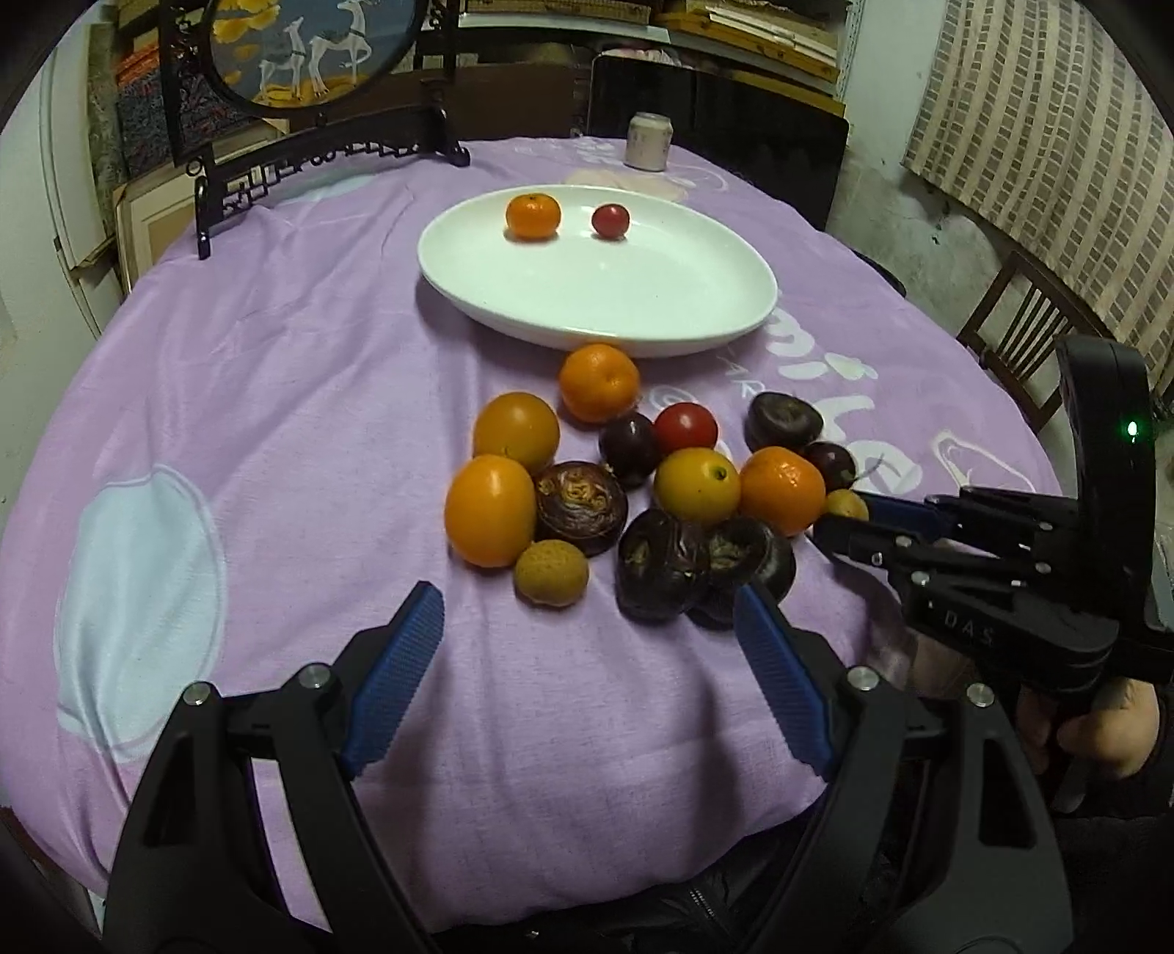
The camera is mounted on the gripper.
1. Find the depth of the red tomato at pixel (x=682, y=425).
7.8 in
2. The dark purple fruit at pixel (x=629, y=448) — depth?
7.3 in
3. width of the dark purple fruit at pixel (x=629, y=448)?
0.9 in
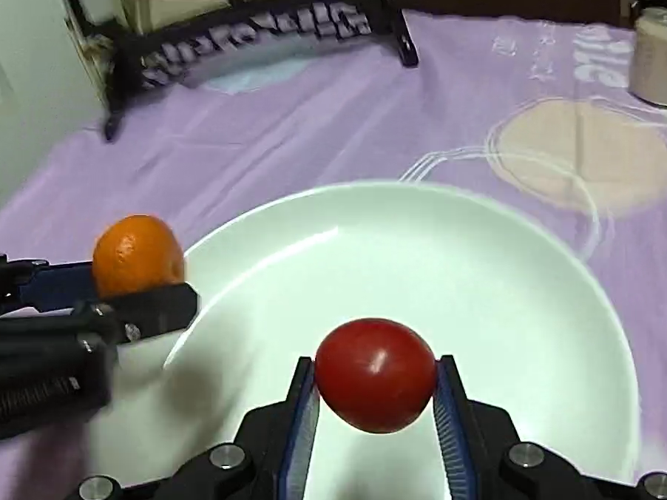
4. Find the depth of the red tomato.
4.2 in
5. width of the red tomato?
1.2 in
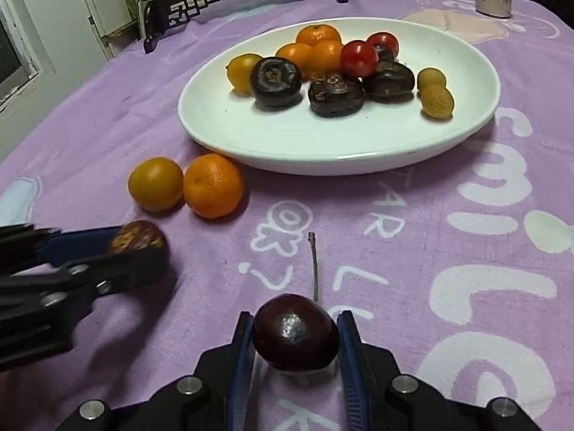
6. Find the depth of the dark purple fruit at pixel (x=295, y=334).
4.2 in
